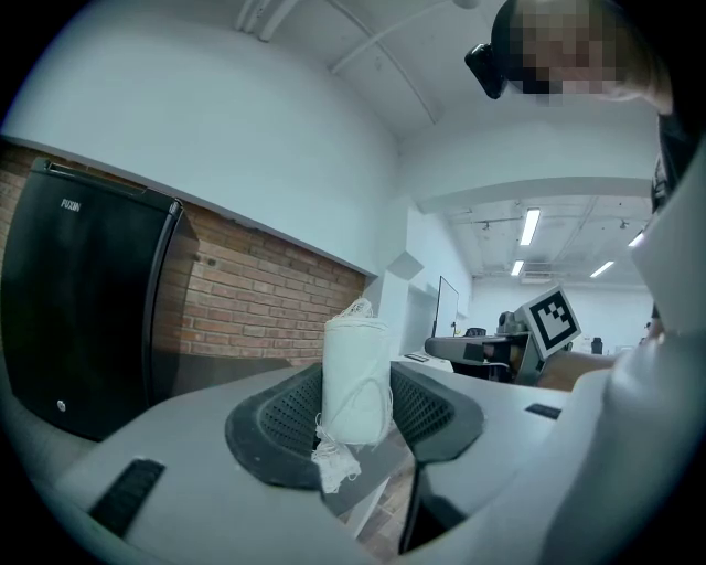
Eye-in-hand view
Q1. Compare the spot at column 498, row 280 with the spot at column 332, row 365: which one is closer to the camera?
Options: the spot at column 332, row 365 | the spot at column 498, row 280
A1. the spot at column 332, row 365

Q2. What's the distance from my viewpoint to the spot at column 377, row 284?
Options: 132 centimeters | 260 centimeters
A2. 132 centimeters

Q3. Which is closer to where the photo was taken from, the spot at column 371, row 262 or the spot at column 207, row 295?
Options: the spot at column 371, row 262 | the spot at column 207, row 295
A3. the spot at column 207, row 295

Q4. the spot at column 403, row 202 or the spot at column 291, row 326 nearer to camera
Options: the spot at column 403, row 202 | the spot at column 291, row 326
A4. the spot at column 291, row 326

